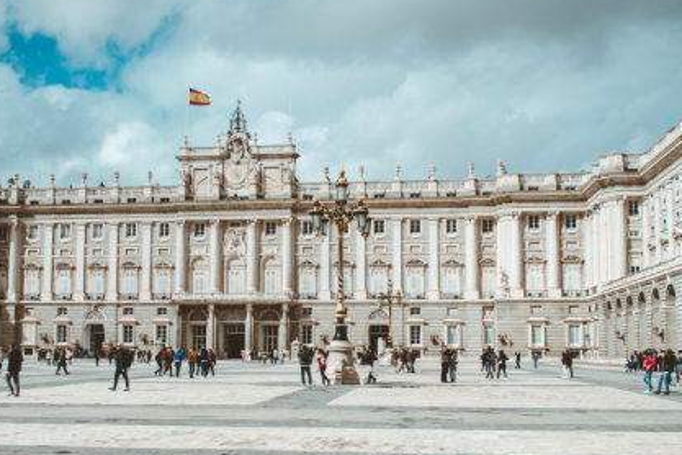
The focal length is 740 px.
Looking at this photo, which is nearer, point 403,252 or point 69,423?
point 69,423

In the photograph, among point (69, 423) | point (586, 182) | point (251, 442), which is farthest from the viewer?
point (586, 182)

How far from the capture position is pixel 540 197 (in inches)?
2638

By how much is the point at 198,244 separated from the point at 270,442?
60.0 metres

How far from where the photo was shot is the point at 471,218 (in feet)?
226

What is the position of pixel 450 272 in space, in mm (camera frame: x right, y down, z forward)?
(10039, 4223, 69189)

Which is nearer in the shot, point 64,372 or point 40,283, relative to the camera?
point 64,372

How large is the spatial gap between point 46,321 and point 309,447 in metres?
65.4

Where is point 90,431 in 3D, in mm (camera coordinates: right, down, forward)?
(-4363, 3549, 12437)

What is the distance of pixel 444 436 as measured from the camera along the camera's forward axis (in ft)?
41.0

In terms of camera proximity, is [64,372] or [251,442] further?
[64,372]

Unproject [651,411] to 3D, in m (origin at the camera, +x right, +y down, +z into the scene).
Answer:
(7.13, 4.26, 17.39)

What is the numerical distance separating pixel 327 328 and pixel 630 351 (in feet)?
83.7

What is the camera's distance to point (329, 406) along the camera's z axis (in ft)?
59.6

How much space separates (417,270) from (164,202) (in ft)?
81.7

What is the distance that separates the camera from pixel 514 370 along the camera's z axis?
45564mm

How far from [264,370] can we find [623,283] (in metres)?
28.1

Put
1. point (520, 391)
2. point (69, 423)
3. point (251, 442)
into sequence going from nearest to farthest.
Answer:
1. point (251, 442)
2. point (69, 423)
3. point (520, 391)

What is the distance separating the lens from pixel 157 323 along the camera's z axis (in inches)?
2699

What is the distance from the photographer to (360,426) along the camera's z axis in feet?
45.4

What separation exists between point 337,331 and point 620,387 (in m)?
10.4

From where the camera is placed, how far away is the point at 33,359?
67.1 metres

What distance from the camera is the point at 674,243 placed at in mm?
54064
